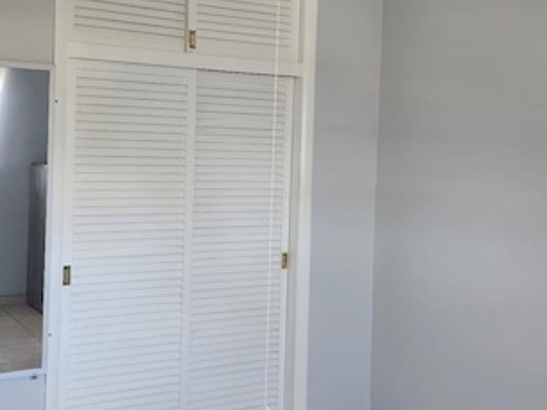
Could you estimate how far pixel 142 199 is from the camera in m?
3.13

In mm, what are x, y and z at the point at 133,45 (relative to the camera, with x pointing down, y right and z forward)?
(-701, -615, 3041)

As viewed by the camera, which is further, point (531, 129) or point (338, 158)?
point (338, 158)

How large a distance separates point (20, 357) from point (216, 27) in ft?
5.54

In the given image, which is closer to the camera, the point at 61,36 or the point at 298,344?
the point at 61,36

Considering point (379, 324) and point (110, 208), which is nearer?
point (110, 208)

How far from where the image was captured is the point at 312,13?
3.50 m

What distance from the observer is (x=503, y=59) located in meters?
3.15

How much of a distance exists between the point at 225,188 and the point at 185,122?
38 cm

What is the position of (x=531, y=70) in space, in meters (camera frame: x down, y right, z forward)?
(-0.57, 1.07, 3.03)

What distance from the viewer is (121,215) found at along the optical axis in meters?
3.08

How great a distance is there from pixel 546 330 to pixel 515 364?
0.72ft

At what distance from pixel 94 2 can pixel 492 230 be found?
199cm

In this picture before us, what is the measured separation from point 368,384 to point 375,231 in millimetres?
801

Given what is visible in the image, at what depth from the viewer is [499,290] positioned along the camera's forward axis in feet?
10.5

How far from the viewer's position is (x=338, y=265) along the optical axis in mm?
3704

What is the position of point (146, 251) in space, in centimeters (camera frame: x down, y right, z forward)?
(21, -57, 316)

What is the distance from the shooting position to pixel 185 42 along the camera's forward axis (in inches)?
125

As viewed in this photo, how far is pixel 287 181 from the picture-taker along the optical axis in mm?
3568

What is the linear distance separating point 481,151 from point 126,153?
1579 mm

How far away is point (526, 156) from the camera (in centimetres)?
306
